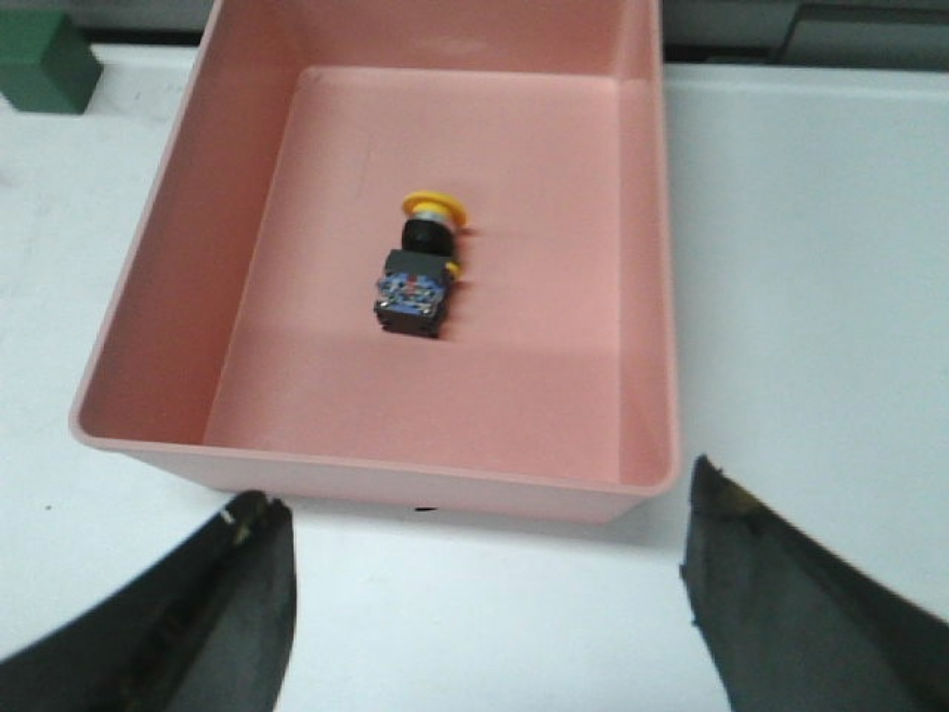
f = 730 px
the pink bin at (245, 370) forward separation from the fingertips along the tool axis: 27.5 centimetres
left/right shift for the pink bin: 13.0 centimetres to the left
